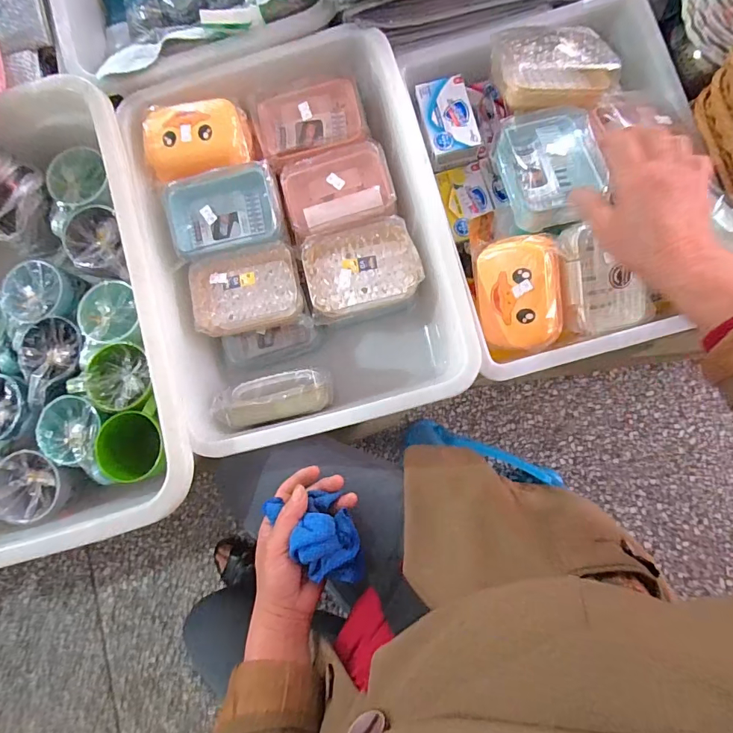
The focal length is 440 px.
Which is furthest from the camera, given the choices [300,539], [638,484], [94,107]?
[638,484]

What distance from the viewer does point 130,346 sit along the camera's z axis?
544mm

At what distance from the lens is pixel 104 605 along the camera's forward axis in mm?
1087

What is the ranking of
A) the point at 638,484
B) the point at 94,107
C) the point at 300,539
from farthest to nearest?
the point at 638,484, the point at 94,107, the point at 300,539

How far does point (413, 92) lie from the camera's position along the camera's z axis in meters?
0.553

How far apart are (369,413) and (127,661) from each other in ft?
3.476

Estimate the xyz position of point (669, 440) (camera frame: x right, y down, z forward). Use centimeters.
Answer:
(69.6, 16.9, 100.7)

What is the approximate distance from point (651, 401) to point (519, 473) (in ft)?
1.150

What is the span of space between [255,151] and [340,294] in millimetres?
231

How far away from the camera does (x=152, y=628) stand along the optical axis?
3.513 feet

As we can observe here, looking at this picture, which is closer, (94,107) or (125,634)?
(94,107)

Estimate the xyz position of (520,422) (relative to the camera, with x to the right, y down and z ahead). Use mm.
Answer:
(363, 131, 1033)

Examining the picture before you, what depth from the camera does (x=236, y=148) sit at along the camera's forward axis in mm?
542

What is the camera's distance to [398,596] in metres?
0.360

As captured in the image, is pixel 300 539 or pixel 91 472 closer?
pixel 300 539

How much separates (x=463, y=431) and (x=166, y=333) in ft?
2.397

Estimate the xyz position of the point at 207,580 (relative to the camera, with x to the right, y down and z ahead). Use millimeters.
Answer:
(-385, 519, 1066)

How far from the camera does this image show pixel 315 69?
578mm

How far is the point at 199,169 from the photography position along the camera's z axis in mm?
542

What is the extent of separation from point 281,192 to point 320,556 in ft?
1.414

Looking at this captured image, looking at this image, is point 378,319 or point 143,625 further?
point 143,625

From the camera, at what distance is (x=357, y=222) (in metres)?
0.530

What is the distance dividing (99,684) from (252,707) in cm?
102.9
